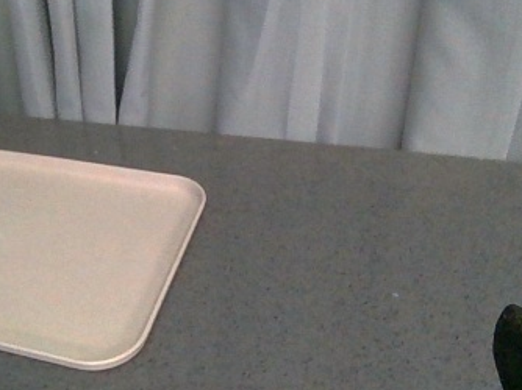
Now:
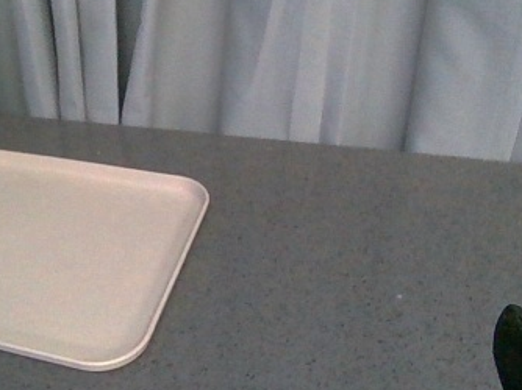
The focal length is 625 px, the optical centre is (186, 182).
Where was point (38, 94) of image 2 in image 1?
[35, 94]
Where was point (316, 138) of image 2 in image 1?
[313, 137]
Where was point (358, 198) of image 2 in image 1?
[355, 197]
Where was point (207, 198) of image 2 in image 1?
[203, 198]
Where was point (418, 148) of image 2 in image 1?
[414, 147]
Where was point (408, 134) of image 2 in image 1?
[405, 133]
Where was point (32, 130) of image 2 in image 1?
[29, 129]
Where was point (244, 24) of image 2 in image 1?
[241, 23]
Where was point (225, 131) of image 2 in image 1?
[222, 130]
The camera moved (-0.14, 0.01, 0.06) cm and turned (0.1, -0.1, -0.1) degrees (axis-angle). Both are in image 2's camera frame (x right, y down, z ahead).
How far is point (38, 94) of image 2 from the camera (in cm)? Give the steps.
In image 1: (35, 94)
Lens distortion: small
Without the rotation = (35, 94) rotated by (-0.1, 0.1, 0.1) degrees = (36, 95)
Disparity in x = 36 - 38 = -2 px, too small to triangulate
Estimated depth ≈ 67.6 cm
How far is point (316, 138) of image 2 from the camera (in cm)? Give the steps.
In image 1: (313, 137)
Lens distortion: small
Without the rotation = (313, 137) rotated by (-0.1, 0.1, 0.1) degrees = (314, 138)
Disparity in x = 314 - 316 = -2 px, too small to triangulate
Estimated depth ≈ 63.6 cm
